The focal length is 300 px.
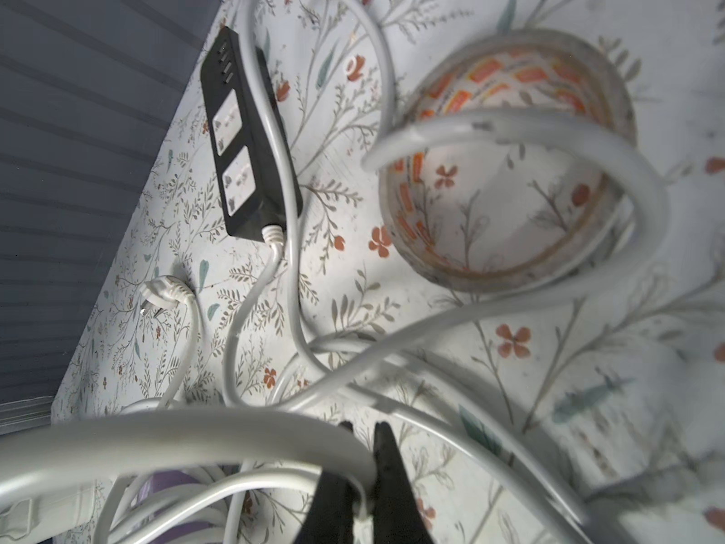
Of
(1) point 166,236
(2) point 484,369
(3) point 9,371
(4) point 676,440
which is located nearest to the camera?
(4) point 676,440

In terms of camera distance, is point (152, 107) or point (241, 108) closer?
point (241, 108)

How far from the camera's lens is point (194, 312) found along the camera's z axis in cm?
29.2

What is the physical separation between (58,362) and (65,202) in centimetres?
44.4

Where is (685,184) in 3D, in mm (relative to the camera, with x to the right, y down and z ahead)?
(103, -26, 94)

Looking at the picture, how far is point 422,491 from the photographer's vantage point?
14.4 cm

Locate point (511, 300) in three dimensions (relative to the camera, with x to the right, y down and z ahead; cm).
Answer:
(5.9, 1.1, 11.9)

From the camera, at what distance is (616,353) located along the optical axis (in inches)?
4.07

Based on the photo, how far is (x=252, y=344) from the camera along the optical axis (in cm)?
23.9

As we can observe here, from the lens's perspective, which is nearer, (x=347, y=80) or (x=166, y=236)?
(x=347, y=80)

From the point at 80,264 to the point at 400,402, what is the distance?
62.2 cm

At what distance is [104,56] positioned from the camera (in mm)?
336

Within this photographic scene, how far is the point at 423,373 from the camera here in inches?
5.56

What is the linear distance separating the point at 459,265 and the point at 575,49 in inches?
3.17

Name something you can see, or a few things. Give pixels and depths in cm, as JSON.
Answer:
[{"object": "black power strip", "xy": [248, 151], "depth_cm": 20.3}, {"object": "tape roll", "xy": [505, 188], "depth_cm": 12.9}]

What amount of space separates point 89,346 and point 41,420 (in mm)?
409

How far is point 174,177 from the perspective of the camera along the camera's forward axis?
1.168 feet

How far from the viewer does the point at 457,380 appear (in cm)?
13.7
